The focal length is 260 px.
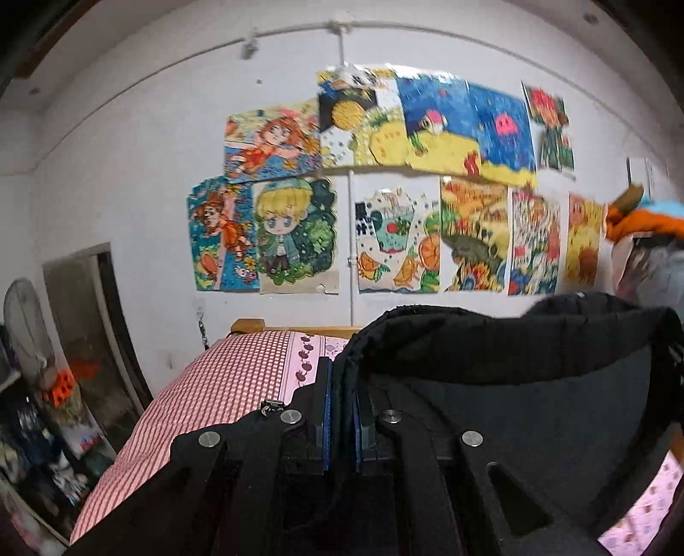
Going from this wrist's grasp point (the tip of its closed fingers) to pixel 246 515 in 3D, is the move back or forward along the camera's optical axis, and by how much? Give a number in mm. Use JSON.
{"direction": "back", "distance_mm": 92}

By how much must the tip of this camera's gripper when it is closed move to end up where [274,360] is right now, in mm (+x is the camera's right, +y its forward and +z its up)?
(-116, 331, -81)

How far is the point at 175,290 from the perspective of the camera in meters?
0.858

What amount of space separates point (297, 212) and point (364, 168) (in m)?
0.239

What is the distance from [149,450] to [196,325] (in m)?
0.703

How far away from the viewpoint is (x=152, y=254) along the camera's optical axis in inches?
32.27

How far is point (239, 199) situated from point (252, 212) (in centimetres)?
6.3

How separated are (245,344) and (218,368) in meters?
0.080

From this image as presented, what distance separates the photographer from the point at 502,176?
68.6 centimetres

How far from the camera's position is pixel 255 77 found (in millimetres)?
624

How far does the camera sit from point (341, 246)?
78.6 cm

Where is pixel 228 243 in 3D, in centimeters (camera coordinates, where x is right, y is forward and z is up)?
(-35.4, 79.4, 17.5)

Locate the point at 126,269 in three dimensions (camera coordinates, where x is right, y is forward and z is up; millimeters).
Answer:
(-890, 843, 115)

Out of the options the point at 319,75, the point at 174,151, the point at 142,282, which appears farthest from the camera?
the point at 142,282

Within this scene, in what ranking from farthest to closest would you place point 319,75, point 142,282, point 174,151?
point 142,282 > point 174,151 > point 319,75

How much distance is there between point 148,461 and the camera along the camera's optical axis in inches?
9.29

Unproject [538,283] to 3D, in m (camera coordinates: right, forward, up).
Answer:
(0.760, 0.789, 0.050)

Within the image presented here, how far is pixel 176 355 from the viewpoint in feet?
3.110

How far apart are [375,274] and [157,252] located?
803 millimetres

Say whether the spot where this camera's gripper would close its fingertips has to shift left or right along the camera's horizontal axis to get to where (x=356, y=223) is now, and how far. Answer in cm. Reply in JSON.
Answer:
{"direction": "right", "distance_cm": 5.7}

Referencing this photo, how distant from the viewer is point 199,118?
0.666 m

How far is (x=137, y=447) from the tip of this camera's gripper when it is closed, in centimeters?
36.9

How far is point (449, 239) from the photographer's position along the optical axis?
2.511ft

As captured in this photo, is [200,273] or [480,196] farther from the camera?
[200,273]

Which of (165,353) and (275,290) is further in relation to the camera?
(165,353)

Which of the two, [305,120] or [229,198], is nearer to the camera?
[305,120]
